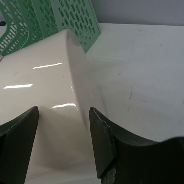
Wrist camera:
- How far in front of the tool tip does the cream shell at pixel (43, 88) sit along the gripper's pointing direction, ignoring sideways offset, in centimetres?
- Counting only the direction the gripper points, the cream shell at pixel (43, 88) is ahead of the jaw tips by 1.7 centimetres.
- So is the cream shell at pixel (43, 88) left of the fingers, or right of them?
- Relative to the gripper, the cream shell at pixel (43, 88) is on the left.
